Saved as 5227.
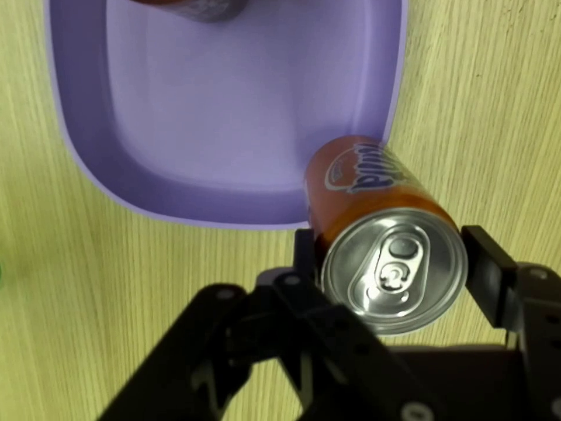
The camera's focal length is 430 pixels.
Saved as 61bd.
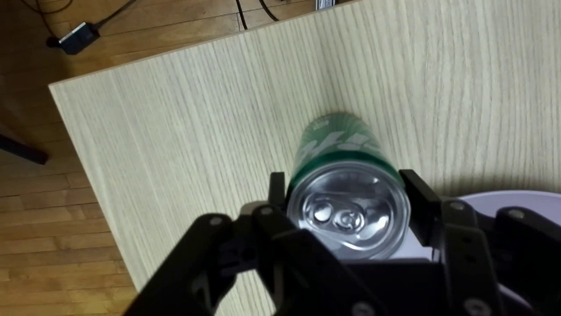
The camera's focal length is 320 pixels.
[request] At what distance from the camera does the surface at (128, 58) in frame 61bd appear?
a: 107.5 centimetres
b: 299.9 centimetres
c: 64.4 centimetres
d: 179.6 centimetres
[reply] a: 107.5 centimetres
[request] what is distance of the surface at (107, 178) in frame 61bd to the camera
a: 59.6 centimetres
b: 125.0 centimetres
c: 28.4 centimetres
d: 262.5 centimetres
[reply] c: 28.4 centimetres
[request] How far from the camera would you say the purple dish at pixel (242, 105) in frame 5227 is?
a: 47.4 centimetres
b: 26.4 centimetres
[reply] b: 26.4 centimetres
